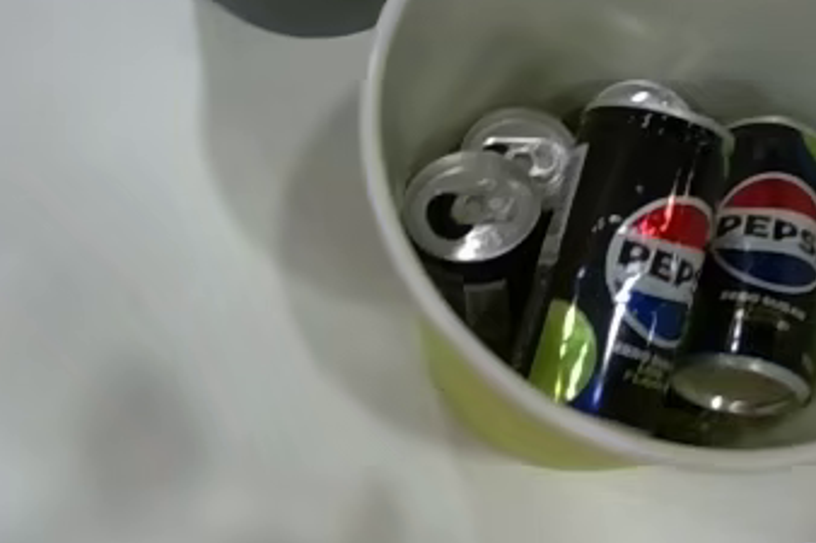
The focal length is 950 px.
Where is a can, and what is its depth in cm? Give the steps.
Position in the image: (764, 298)
Edges: (736, 414), (803, 125)
Size in the image = √((803 − 736)² + (414 − 125)²) = 297 px
Physical size ≈ 11.4 cm
Distance from the camera = focal length × physical size ÷ size in the image = 950 × 11.4 ÷ 297 = 36.5 cm
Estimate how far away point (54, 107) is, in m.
0.523
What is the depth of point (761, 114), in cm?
40.5
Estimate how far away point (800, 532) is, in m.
0.474
